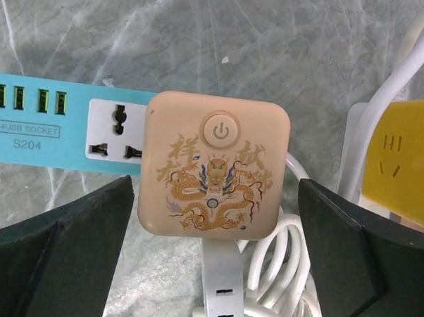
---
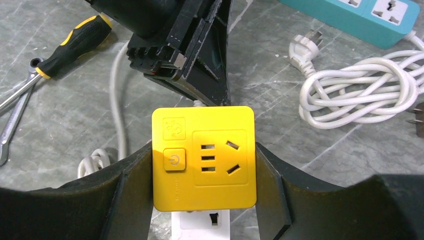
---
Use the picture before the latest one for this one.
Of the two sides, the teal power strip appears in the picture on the left.
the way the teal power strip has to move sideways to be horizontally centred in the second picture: left.
